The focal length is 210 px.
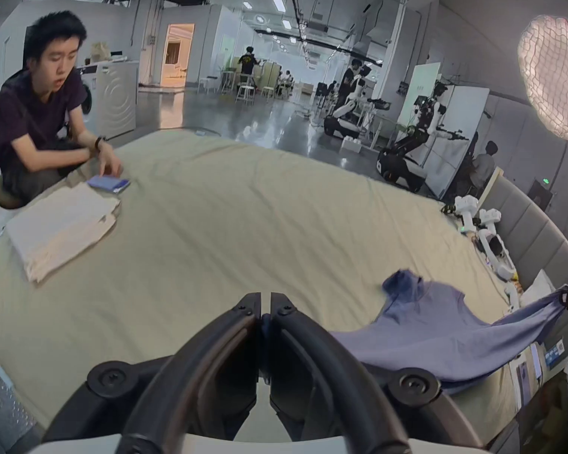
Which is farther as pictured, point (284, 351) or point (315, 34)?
point (315, 34)

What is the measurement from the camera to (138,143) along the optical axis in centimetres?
70.5

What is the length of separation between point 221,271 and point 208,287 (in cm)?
4.2

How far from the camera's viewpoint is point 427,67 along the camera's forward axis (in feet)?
8.32

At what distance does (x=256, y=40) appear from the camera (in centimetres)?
485.7

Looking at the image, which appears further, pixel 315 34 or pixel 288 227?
pixel 315 34

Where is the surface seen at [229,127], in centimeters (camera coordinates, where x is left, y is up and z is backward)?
(80.3, 146.5, -282.0)

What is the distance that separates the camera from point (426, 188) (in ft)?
9.15

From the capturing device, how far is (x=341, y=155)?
295.0cm

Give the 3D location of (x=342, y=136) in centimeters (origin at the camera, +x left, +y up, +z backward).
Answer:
(-109.9, 162.3, -355.1)

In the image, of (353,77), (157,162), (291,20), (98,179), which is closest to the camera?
(98,179)

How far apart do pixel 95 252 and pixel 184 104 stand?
4.43 m

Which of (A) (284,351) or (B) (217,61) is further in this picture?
(B) (217,61)

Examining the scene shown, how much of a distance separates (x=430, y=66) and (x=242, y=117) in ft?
12.01

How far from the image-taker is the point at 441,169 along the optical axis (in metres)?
2.49

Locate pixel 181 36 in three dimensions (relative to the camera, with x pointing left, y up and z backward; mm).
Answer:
(3117, 5927, -4211)

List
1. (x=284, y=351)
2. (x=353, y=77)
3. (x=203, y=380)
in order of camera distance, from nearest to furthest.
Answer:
(x=203, y=380), (x=284, y=351), (x=353, y=77)

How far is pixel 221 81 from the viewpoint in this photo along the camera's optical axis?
510.2 centimetres

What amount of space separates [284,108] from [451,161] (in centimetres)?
412.9

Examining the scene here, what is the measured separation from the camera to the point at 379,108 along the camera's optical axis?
10.754ft

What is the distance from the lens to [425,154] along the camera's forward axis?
3.01m

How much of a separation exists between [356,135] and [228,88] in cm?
416.7

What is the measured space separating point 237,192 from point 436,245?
28.68 inches
